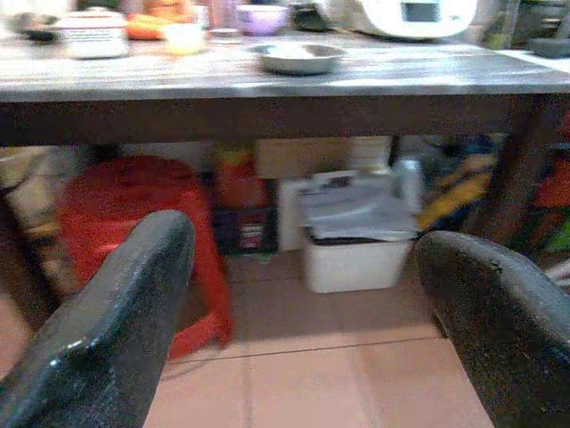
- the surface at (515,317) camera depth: 7 cm
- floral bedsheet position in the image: Not in this picture
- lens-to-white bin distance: 102 cm
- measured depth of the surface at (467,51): 80 cm
